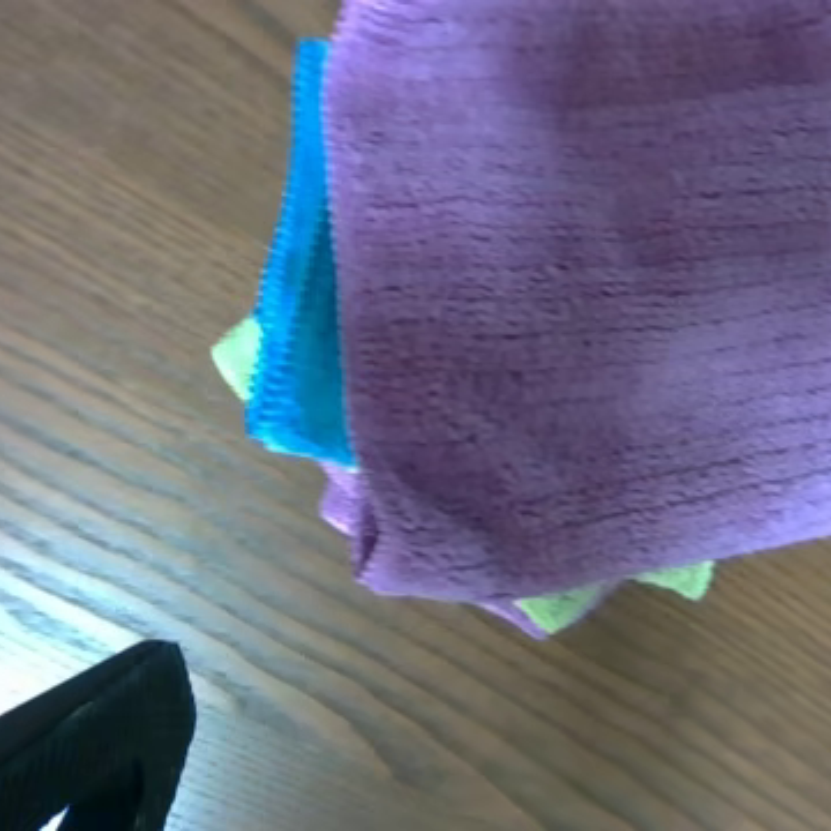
Measured from the fingertips, the cloth @ x=622, y=165 is thirteen centimetres away.
